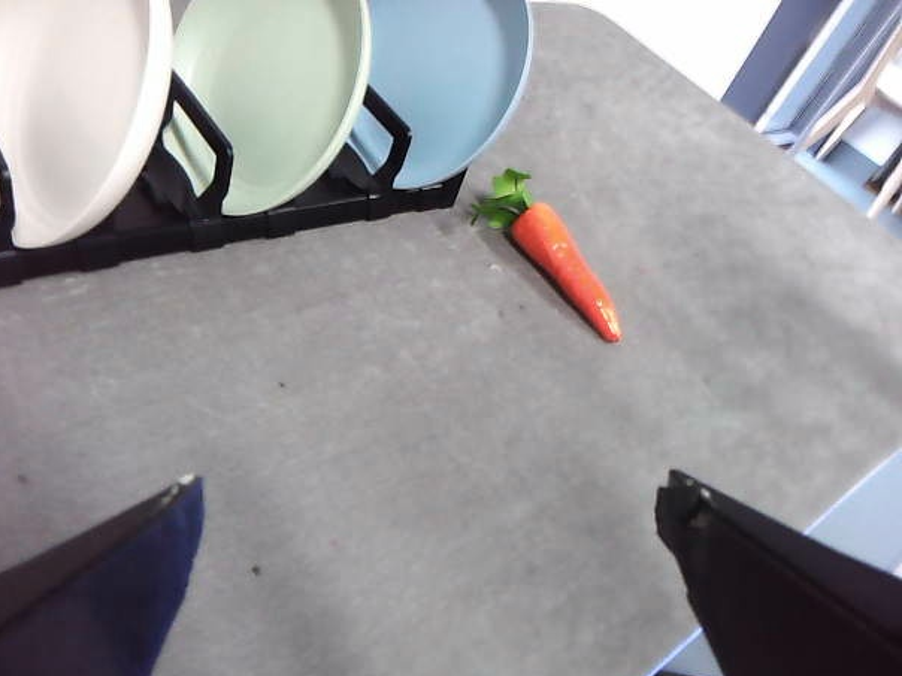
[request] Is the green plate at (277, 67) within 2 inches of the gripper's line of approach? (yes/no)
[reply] no
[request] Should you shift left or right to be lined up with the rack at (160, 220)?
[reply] From what I can see, left.
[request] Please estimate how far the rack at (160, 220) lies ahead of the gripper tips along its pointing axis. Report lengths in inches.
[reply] Estimated 14.5 inches.
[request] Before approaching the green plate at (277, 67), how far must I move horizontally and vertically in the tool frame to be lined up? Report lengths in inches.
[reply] Shift 4.5 inches to the left and 3.8 inches up.
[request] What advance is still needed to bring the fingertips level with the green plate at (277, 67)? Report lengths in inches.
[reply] I'd say 16.6 inches.
